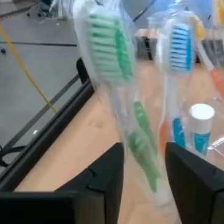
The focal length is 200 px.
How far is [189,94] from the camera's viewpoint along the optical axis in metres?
0.341

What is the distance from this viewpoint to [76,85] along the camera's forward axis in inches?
81.56

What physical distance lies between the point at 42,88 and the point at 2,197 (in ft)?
7.453

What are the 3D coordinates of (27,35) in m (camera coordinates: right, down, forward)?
(-1.493, -1.358, 3.651)

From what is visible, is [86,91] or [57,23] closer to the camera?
[86,91]

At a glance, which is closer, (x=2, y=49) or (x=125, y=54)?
(x=125, y=54)

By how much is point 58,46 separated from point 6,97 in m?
1.153

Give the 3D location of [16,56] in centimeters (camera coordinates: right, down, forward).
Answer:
(-43.0, -25.2, 93.7)

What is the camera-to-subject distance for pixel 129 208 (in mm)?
221

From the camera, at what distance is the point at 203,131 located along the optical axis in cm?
17.8

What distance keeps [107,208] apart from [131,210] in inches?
6.89

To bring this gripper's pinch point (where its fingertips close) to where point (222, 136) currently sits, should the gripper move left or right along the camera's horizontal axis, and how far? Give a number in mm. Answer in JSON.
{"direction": "right", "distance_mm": 129}

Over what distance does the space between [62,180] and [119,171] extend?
20.7cm

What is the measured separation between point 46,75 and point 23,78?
11.95 inches

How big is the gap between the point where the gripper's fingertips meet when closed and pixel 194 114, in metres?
0.089

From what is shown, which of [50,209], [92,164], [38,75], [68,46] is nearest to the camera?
[50,209]

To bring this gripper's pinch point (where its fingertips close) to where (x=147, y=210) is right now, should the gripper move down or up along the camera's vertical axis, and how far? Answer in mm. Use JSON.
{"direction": "down", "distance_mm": 86}

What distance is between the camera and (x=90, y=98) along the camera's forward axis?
39.3cm

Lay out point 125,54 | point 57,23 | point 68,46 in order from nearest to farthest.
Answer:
point 125,54 → point 68,46 → point 57,23

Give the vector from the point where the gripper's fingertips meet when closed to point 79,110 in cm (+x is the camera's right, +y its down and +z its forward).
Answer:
(-7.5, -2.4, 26.3)

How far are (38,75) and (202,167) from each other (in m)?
2.567

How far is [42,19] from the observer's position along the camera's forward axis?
422.0 centimetres

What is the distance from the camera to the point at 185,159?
81 millimetres

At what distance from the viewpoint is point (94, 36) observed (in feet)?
0.319

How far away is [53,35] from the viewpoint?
3.361 metres

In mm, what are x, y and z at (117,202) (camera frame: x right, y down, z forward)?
(2, 37, 82)

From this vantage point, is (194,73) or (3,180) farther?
(194,73)
